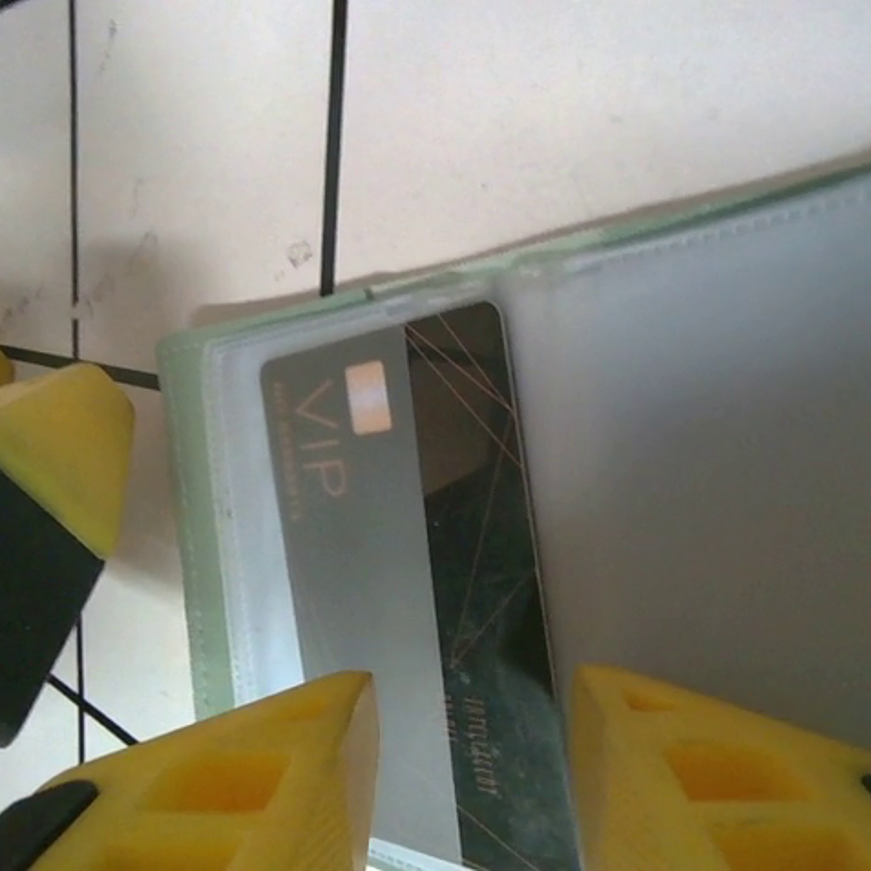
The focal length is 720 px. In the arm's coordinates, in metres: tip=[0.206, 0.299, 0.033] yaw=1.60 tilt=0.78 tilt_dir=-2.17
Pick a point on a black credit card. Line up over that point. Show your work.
Black credit card: at (393, 422)
Spot straight below the gripper: (539, 670)
Gap right in the picture ~ -0.026 m
Gap up in the picture ~ 0.037 m
Picture right, in the arm's axes = (cos(yaw), sin(yaw)) = (cos(1.60), sin(1.60)) = (-0.029, 1.000)
Picture up, in the arm's axes = (-sin(yaw), cos(yaw)) = (-1.000, -0.029)
Move = gap right * picture right + gap up * picture up = -0.026 * (-0.029, 1.000) + 0.037 * (-1.000, -0.029) = (-0.036, -0.027) m
Goal = tip + move = (0.206, 0.299) + (-0.036, -0.027) = (0.170, 0.272) m
Length of the move = sqrt((-0.036)**2 + (-0.027)**2) = 0.045 m
Lined up already (within 0.02 m)? 0.045 >= 0.02, so no
